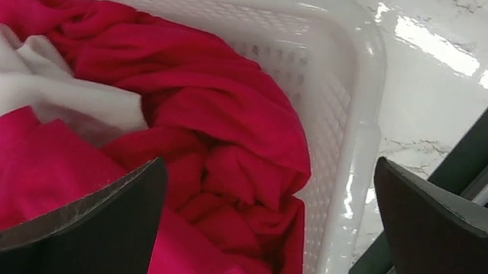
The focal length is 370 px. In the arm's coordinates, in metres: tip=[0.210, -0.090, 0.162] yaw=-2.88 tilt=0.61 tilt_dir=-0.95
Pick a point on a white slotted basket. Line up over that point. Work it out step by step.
White slotted basket: pixel (361, 107)
Spot straight below the gripper: (315, 91)
Offset right in the picture ~ 0.034 m
Offset up in the picture ~ 0.013 m, ignoring height (the point only appears below the landing spot because of the viewpoint)
Picture right, in the arm's axes = (cos(yaw), sin(yaw)) = (cos(-2.88), sin(-2.88)) = (-0.966, -0.259)
Picture up, in the arm's axes = (-sin(yaw), cos(yaw)) = (0.259, -0.966)
Move = offset right * picture right + offset up * picture up = 0.034 * (-0.966, -0.259) + 0.013 * (0.259, -0.966) = (-0.029, -0.021) m
New position = tip + move = (0.210, -0.090) + (-0.029, -0.021) = (0.181, -0.111) m
Length of the move = sqrt((-0.029)**2 + (-0.021)**2) = 0.036 m
Lined up before moving (within 0.02 m)? 0.036 >= 0.02, so no
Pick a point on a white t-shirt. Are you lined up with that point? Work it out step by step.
White t-shirt: pixel (59, 98)
Spot straight below the gripper: (315, 91)
Offset right in the picture ~ -0.145 m
Offset up in the picture ~ 0.010 m
Picture right, in the arm's axes = (cos(yaw), sin(yaw)) = (cos(-2.88), sin(-2.88)) = (-0.966, -0.259)
Picture up, in the arm's axes = (-sin(yaw), cos(yaw)) = (0.259, -0.966)
Move = offset right * picture right + offset up * picture up = -0.145 * (-0.966, -0.259) + 0.010 * (0.259, -0.966) = (0.143, 0.028) m
New position = tip + move = (0.210, -0.090) + (0.143, 0.028) = (0.353, -0.062) m
Length of the move = sqrt(0.143**2 + 0.028**2) = 0.146 m
Lined up (within 0.02 m)? 0.146 >= 0.02, so no
